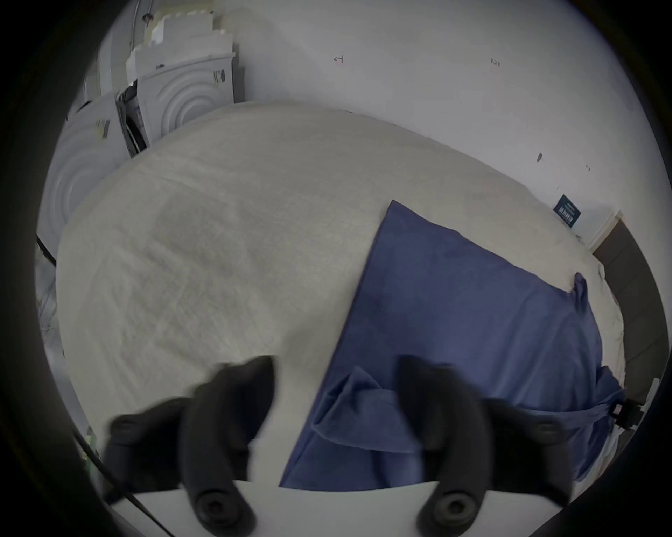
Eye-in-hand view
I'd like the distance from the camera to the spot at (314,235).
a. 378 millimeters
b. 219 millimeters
b
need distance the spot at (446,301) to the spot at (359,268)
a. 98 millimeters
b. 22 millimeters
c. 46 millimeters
a
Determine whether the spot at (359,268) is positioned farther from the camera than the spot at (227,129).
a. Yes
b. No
b
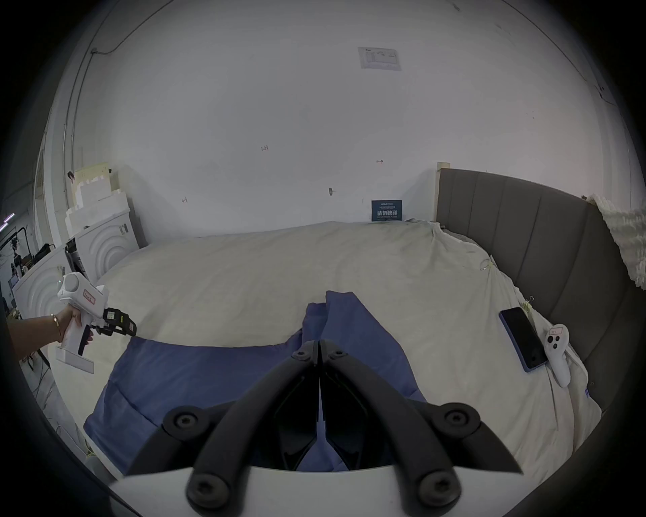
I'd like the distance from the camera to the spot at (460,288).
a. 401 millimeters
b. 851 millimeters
a
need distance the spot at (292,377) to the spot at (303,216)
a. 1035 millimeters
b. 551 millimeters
a
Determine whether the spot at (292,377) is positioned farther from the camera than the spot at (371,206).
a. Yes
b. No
b
